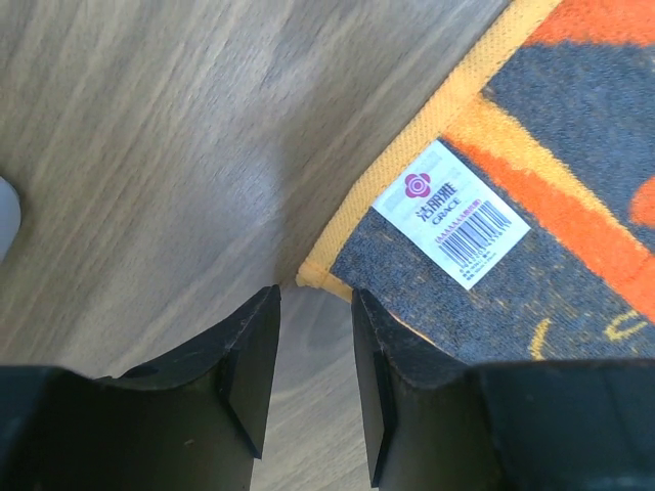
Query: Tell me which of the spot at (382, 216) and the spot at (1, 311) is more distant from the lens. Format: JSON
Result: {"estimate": "spot at (1, 311)"}
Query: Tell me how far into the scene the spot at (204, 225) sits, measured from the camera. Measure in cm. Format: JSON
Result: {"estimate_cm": 14.8}
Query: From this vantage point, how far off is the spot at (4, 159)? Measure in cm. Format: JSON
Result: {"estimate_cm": 14.2}
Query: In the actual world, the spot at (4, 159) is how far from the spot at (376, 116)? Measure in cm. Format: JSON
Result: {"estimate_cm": 13.3}
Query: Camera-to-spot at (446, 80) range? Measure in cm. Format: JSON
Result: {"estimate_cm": 12.3}
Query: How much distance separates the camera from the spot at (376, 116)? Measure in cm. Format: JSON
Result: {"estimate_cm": 12.9}
